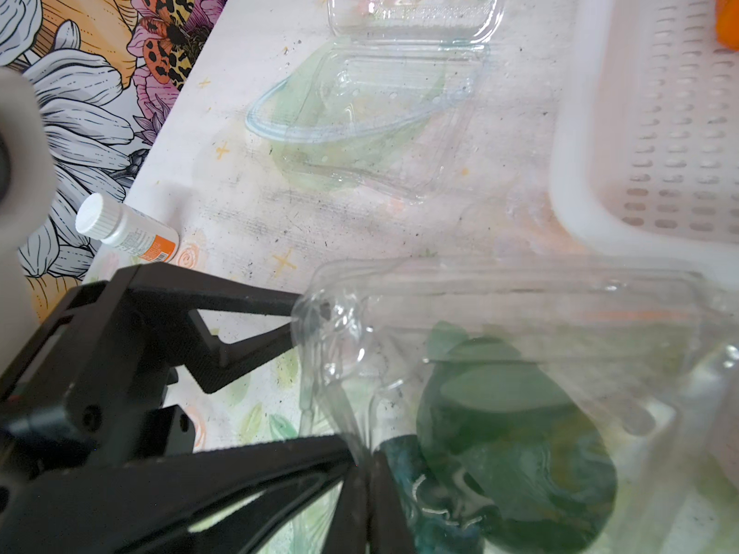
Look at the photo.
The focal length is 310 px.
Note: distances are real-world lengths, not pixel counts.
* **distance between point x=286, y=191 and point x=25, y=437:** 26 cm.
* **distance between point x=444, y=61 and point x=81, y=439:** 34 cm.
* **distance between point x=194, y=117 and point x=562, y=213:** 46 cm.
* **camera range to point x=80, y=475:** 7 cm.
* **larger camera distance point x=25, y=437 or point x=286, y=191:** Point x=286, y=191.
